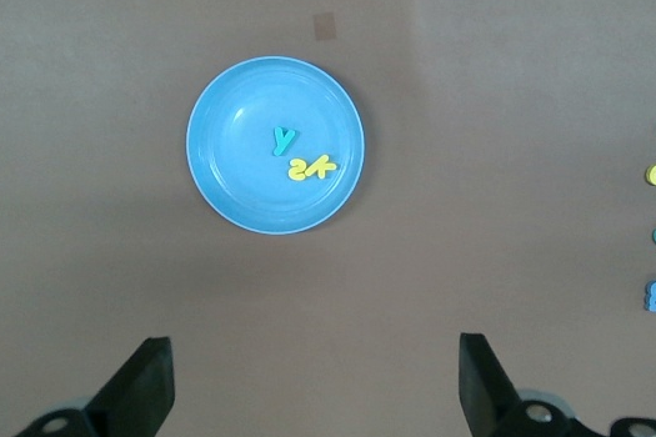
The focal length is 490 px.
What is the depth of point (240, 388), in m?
0.59
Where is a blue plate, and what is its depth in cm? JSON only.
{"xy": [265, 94], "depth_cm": 54.9}
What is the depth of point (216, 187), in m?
0.55
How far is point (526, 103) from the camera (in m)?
0.55
